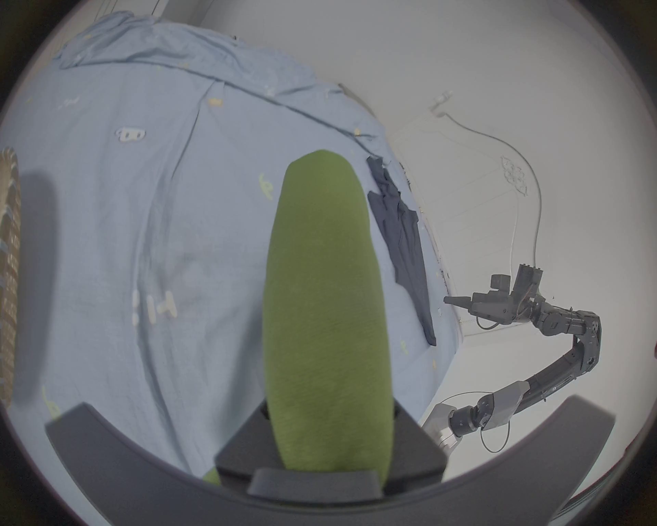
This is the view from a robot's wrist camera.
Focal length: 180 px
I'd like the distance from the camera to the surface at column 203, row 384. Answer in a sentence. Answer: From the lens, the surface at column 203, row 384 is about 13.5 cm away.
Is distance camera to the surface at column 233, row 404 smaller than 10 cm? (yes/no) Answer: no
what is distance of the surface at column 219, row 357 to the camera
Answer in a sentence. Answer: From the lens, the surface at column 219, row 357 is about 15.7 cm away.
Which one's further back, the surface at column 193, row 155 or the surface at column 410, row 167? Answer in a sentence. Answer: Out of the surface at column 193, row 155 and the surface at column 410, row 167, the one further from the camera is the surface at column 410, row 167.
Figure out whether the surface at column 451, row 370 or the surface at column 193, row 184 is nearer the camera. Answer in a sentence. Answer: Of the surface at column 193, row 184 and the surface at column 451, row 370, the shallower in depth is the surface at column 193, row 184.
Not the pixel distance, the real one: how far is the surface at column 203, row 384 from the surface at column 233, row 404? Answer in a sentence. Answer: Between the surface at column 203, row 384 and the surface at column 233, row 404, the distance is 3.9 cm.
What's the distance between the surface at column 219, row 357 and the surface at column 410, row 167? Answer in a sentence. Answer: The vector from the surface at column 219, row 357 to the surface at column 410, row 167 has a length of 125.4 cm.
